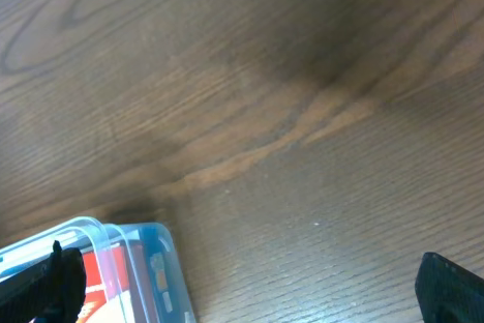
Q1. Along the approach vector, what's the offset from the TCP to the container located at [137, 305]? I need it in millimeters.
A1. 106 millimeters.

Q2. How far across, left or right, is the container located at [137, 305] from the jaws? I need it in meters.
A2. Left 0.08 meters.

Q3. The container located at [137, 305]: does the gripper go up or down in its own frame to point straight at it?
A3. Down.

